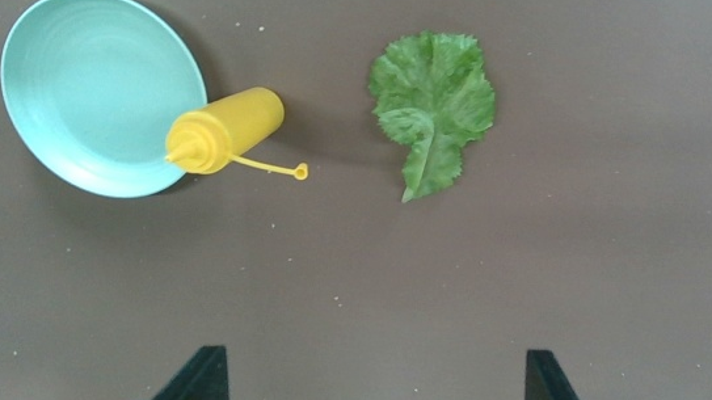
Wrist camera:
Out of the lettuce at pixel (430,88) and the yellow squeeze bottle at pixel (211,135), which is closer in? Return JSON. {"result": "yellow squeeze bottle"}
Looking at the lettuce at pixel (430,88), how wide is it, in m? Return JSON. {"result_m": 0.108}
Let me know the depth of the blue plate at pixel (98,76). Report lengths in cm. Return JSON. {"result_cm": 49.5}
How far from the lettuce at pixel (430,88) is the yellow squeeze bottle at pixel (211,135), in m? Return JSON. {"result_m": 0.209}
